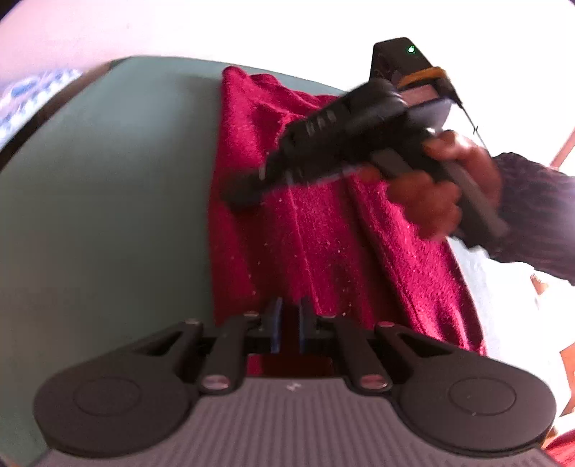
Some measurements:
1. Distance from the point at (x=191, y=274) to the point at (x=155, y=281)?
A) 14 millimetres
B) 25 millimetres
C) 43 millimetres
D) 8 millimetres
B)
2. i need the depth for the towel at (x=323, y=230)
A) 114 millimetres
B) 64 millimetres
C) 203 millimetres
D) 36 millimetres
C)
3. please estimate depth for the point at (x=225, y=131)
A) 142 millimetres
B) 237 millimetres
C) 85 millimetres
B)
